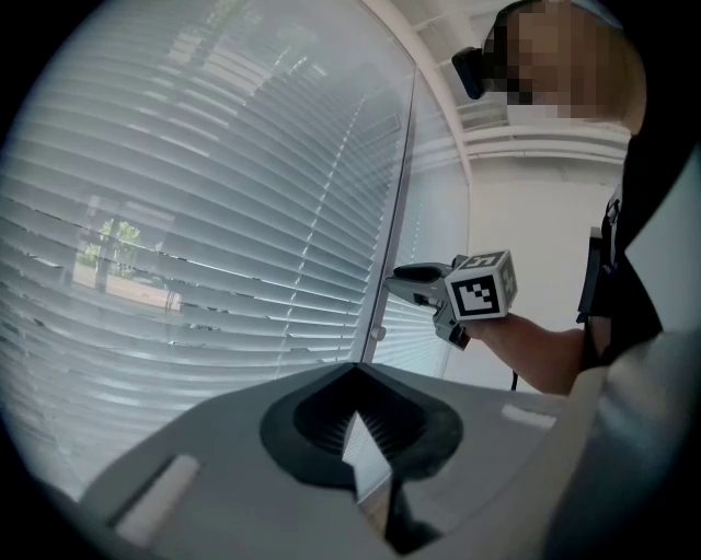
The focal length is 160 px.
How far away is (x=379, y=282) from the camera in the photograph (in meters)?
0.339

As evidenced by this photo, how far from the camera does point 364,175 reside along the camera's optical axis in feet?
0.958

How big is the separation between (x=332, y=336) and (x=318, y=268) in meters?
0.121

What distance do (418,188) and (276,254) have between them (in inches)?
19.06

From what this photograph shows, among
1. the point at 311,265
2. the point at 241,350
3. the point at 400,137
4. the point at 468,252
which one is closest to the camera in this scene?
the point at 241,350

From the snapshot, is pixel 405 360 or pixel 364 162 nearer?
pixel 364 162

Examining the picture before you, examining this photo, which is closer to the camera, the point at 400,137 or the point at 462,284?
the point at 462,284

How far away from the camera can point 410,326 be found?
1.640 feet

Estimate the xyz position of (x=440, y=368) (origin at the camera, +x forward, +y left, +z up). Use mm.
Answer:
(969, -599, -608)

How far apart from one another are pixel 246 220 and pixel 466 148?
2.025 metres

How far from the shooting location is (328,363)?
0.898 feet

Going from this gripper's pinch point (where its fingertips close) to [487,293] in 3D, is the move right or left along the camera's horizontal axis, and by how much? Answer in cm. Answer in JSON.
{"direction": "right", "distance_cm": 14.8}

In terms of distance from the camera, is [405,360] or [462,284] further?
[405,360]

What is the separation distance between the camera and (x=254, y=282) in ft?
0.597

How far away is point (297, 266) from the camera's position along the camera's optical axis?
22.1 cm

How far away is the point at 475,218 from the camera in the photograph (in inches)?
49.14

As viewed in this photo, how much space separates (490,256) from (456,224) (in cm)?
85.0

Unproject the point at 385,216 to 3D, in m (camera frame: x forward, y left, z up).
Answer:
(0.344, -0.070, 0.138)

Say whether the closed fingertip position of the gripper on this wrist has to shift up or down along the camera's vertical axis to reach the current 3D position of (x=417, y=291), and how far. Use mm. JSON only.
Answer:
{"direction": "up", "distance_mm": 34}

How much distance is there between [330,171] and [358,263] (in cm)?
16.6

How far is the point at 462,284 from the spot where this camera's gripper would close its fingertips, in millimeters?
148

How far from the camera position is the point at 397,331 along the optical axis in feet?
1.443

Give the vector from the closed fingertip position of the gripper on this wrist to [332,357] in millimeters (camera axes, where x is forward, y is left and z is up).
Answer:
(169, 44, -87)

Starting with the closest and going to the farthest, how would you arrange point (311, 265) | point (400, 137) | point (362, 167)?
point (311, 265) → point (362, 167) → point (400, 137)

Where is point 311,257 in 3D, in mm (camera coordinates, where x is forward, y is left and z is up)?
(236, 60, 31)

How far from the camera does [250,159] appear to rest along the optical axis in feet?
0.509

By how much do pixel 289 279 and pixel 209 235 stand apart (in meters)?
0.110
